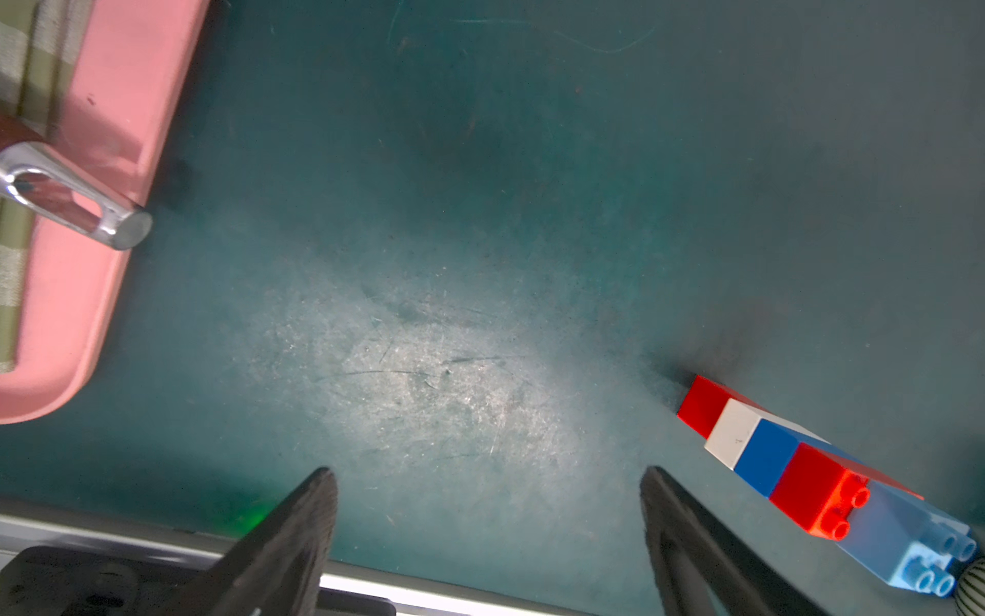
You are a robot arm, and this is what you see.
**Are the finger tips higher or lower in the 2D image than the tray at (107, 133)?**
lower

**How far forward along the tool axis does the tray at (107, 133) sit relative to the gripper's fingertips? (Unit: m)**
0.086 m

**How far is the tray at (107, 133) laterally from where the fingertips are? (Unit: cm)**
left by 15.0 cm

